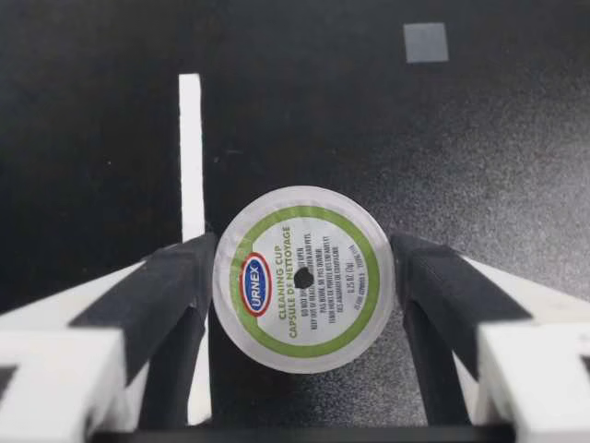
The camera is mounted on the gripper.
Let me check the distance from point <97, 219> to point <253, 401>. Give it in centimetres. 10.0
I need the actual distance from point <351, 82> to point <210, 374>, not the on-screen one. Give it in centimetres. 13.9
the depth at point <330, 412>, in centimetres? 23.7
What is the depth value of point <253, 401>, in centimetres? 23.7
